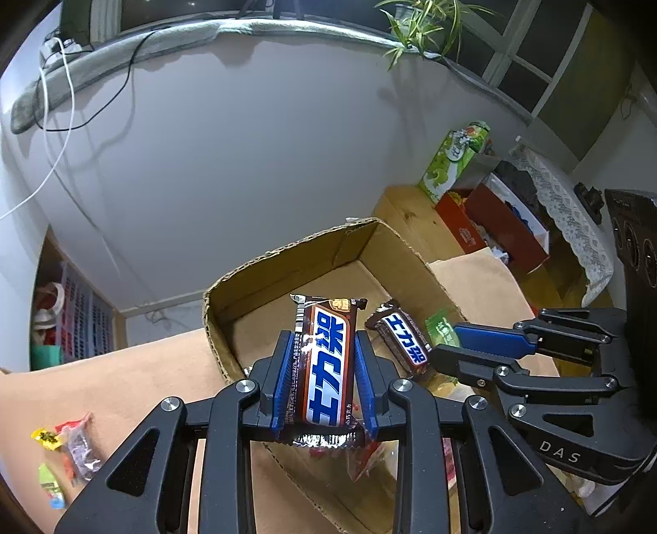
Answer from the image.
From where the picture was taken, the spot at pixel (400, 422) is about 7 centimetres away.
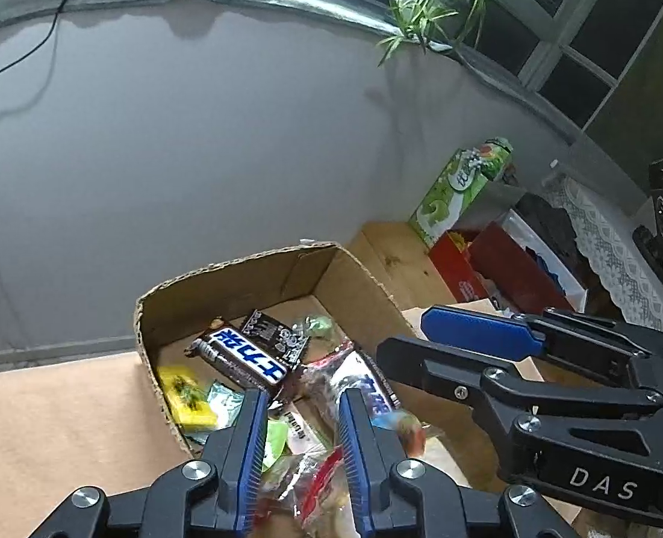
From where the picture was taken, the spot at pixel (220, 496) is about 7 centimetres away.
